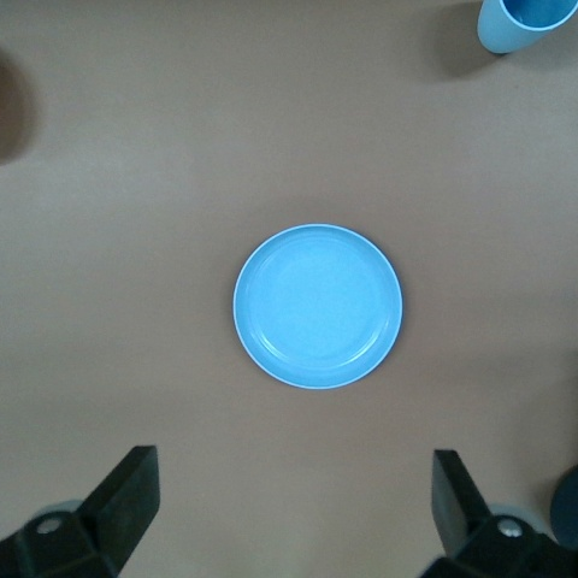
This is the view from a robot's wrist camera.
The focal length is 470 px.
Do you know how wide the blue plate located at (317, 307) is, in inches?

Somewhere near 7.8 inches.

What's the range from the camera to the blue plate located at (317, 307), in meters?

Depth: 0.560 meters.

